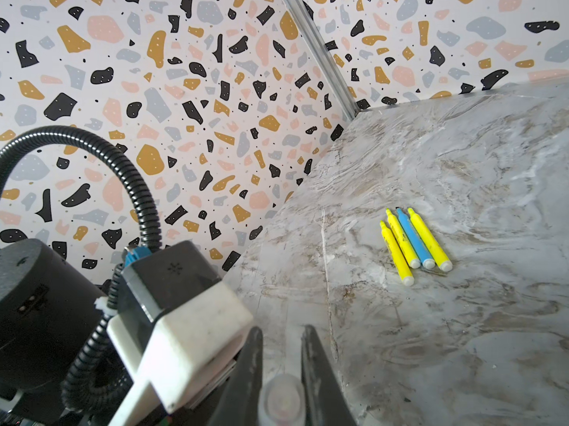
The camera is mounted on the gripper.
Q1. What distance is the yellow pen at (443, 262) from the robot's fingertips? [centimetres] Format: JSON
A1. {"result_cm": 31.6}

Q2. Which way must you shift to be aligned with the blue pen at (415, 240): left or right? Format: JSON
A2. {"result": "right"}

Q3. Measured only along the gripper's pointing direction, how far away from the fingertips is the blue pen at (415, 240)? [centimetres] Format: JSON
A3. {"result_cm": 24.4}

